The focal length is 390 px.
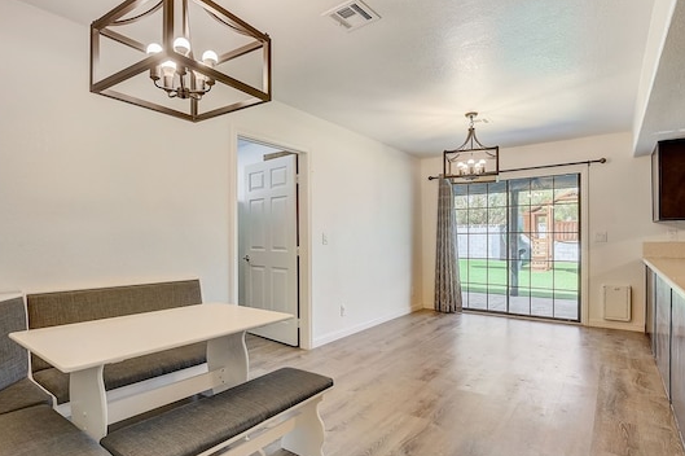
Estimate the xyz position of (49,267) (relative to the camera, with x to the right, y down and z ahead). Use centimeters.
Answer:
(-172, 23, 217)

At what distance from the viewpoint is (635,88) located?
353cm

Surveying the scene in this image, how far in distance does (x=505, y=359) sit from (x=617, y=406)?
1044mm

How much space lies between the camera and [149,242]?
8.74 ft

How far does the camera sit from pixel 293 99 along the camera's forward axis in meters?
3.64

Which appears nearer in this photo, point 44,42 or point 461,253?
point 44,42

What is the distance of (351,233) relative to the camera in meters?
4.73

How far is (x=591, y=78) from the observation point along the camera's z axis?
3308mm

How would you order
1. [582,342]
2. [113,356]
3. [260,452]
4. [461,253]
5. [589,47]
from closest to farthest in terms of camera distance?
1. [113,356]
2. [260,452]
3. [589,47]
4. [582,342]
5. [461,253]

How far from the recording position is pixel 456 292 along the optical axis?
5.96 meters

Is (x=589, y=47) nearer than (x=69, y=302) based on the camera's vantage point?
No

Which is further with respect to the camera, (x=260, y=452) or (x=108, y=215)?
(x=108, y=215)

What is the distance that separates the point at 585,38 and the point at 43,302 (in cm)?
367

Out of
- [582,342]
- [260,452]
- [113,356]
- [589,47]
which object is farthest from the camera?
[582,342]

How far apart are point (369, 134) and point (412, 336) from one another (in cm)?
251

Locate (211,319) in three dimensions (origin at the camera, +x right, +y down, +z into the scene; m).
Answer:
(-0.69, 0.48, 1.98)

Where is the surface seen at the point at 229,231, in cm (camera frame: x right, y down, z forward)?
(-95, 3, 321)

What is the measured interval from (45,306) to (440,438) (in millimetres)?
2380

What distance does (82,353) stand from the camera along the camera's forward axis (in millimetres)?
1360

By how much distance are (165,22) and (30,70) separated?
5.06 feet

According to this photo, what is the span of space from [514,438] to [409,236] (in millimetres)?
3973

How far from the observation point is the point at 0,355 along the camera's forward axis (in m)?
1.73

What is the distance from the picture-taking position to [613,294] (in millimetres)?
5022
